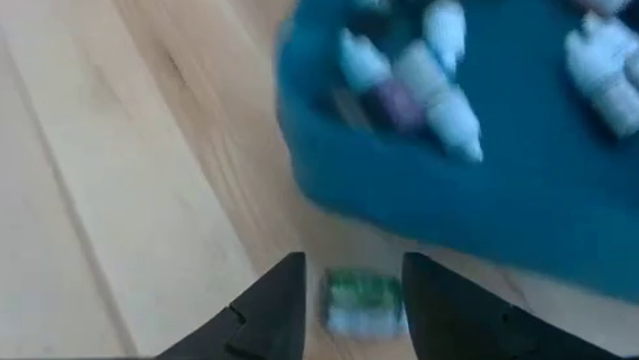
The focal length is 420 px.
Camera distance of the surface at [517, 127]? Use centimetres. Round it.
Roughly 18 cm from the viewpoint.
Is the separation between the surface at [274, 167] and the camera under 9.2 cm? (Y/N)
N
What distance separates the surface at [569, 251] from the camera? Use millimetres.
124 mm, roughly.
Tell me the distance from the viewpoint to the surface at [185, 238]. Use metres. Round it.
0.14 m, roughly.
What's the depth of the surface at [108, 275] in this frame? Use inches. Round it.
I'd estimate 5 in.
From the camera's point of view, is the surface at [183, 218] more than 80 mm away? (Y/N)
Y
